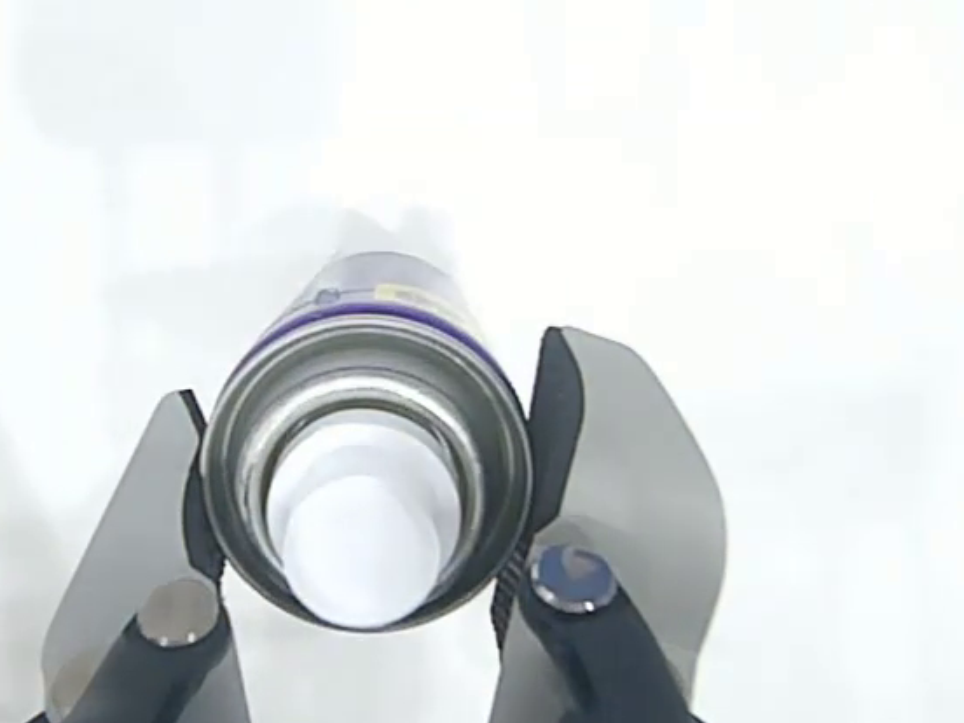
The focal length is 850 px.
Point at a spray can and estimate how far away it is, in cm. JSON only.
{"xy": [367, 479], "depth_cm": 8.1}
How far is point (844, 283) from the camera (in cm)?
19.3
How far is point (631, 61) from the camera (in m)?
0.18
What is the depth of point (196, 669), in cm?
8.1
